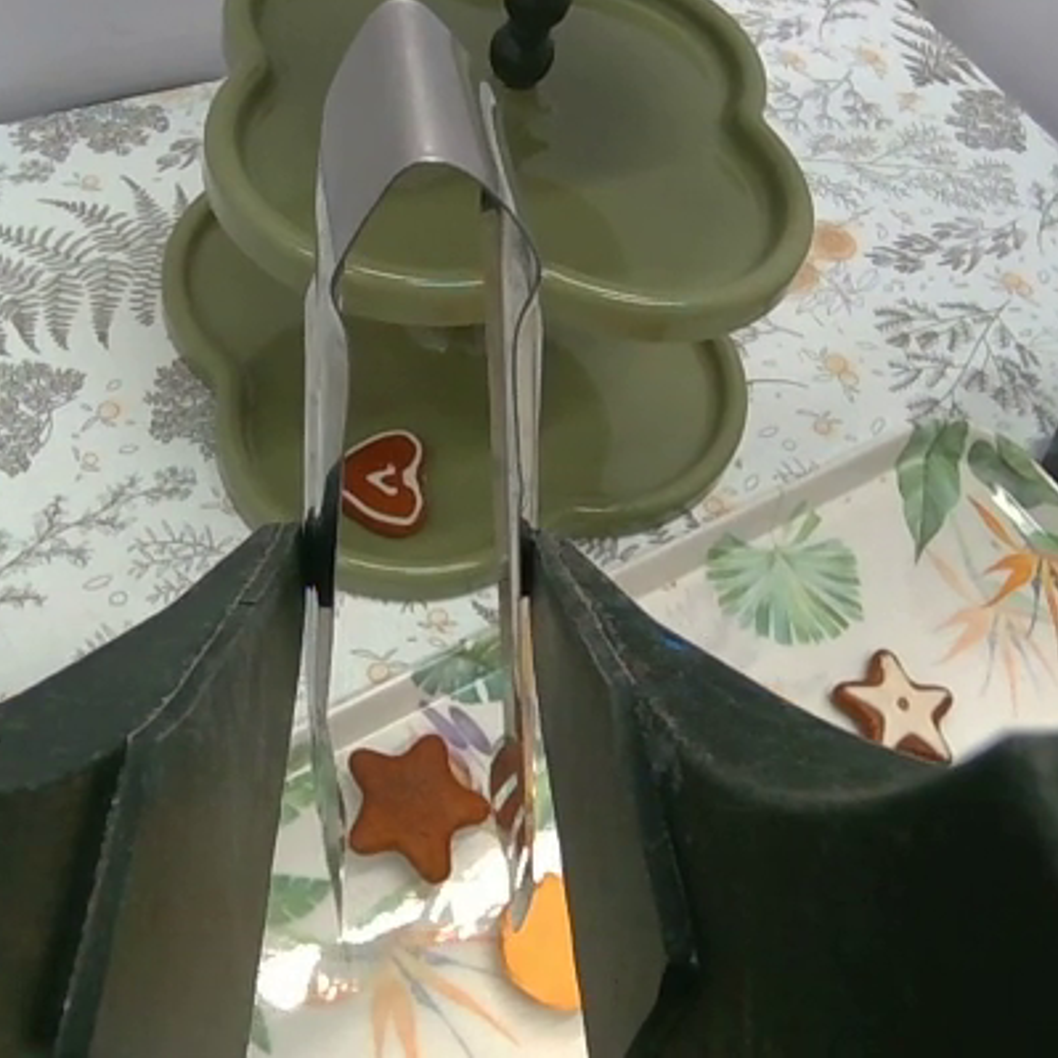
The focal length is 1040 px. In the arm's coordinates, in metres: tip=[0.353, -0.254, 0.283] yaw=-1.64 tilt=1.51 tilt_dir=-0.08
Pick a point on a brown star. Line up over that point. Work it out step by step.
Brown star: at (414, 804)
Spot straight below the gripper: (319, 920)
Offset right in the image ≈ 0.030 m
Offset up in the image ≈ 0.034 m
Image right, in the arm's axes = (cos(yaw), sin(yaw)) = (cos(-1.64), sin(-1.64)) = (-0.069, -0.998)
Image up, in the arm's axes = (-sin(yaw), cos(yaw)) = (0.998, -0.069)
Move = offset right * image right + offset up * image up = 0.030 * (-0.069, -0.998) + 0.034 * (0.998, -0.069) = (0.032, -0.032) m
New position = tip + move = (0.353, -0.254) + (0.032, -0.032) = (0.385, -0.286) m
Distance to move = sqrt(0.032^2 + (-0.032)^2) = 0.045 m
Lined up before moving (within 0.02 m)? 0.045 >= 0.02, so no
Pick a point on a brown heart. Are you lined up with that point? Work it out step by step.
Brown heart: at (380, 468)
Spot straight below the gripper: (319, 920)
Offset right in the image ≈ 0.014 m
Offset up in the image ≈ 0.176 m
Image right, in the arm's axes = (cos(yaw), sin(yaw)) = (cos(-1.64), sin(-1.64)) = (-0.069, -0.998)
Image up, in the arm's axes = (-sin(yaw), cos(yaw)) = (0.998, -0.069)
Move = offset right * image right + offset up * image up = 0.014 * (-0.069, -0.998) + 0.176 * (0.998, -0.069) = (0.175, -0.026) m
New position = tip + move = (0.353, -0.254) + (0.175, -0.026) = (0.528, -0.280) m
Distance to move = sqrt(0.175^2 + (-0.026)^2) = 0.177 m
Lined up (within 0.02 m)? 0.177 >= 0.02, so no
